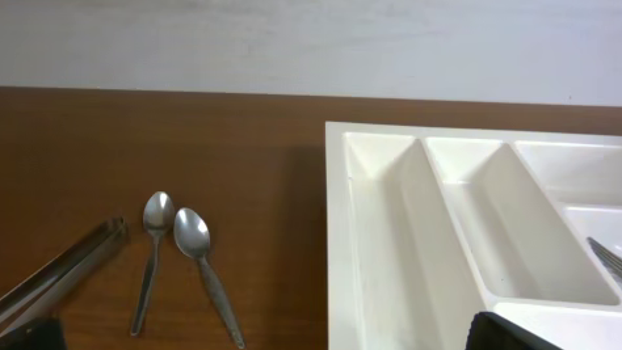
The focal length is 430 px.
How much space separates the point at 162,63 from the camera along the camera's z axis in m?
0.604

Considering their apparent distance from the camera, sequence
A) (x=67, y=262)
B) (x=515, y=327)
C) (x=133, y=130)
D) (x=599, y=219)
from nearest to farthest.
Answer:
(x=515, y=327) < (x=67, y=262) < (x=599, y=219) < (x=133, y=130)

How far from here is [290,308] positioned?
0.996ft

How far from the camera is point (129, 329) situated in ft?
0.908

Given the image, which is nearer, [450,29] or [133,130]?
[133,130]

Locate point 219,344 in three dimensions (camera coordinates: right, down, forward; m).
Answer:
(-0.061, 0.112, 0.274)

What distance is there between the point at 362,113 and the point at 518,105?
0.225m

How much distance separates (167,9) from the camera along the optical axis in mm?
568

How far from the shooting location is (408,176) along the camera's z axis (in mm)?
434

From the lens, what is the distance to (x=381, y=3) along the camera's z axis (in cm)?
56.7

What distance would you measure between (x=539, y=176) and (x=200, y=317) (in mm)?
357

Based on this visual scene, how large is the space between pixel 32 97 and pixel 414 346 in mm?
606

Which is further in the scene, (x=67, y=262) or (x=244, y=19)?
(x=244, y=19)

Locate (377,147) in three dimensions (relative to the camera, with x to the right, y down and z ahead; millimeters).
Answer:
(65, -27, 439)

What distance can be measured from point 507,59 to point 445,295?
1.368 ft

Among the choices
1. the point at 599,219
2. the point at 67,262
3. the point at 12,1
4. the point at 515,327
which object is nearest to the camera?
the point at 515,327

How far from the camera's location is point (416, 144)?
1.414ft

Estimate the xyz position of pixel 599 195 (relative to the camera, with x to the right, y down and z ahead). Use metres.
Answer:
(0.285, 0.021, 0.449)

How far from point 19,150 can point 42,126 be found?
0.061 metres

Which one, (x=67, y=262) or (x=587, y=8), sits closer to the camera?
(x=67, y=262)

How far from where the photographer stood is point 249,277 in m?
0.325

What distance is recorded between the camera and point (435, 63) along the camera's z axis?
0.607 meters

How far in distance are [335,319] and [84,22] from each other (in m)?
0.558
